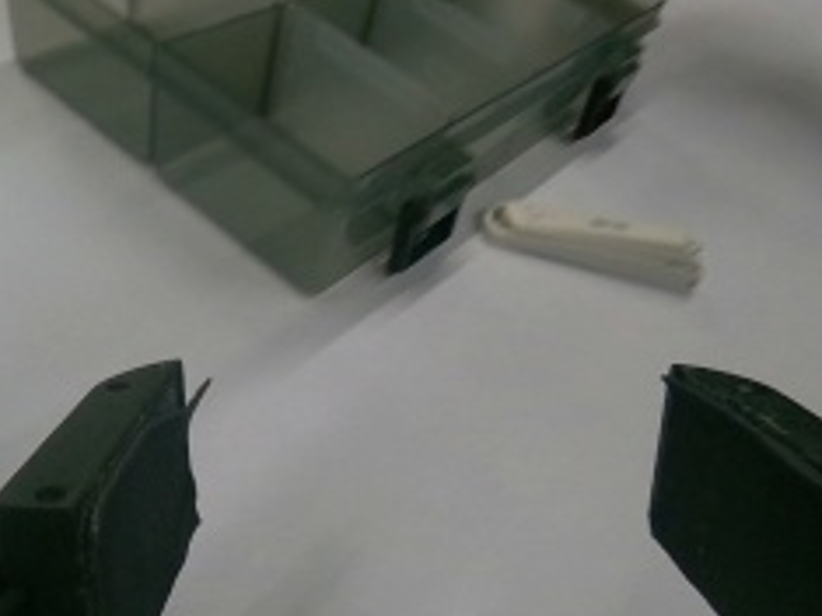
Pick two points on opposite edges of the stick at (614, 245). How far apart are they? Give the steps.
Actual size ≈ 7.2 cm
Edges: (485, 213), (702, 268)
Size in the image = √((702 − 485)² + (268 − 213)²) = 224 px
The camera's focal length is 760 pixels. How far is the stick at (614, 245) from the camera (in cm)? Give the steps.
Distance from the camera = focal length × actual size ÷ size in the image = 760 × 7.2 ÷ 224 = 24.4 cm
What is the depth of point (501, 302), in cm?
22.6
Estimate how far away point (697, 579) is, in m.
0.094
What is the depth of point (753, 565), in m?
0.083
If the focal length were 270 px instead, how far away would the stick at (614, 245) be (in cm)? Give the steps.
Distance from the camera = focal length × actual size ÷ size in the image = 270 × 7.2 ÷ 224 = 8.7 cm
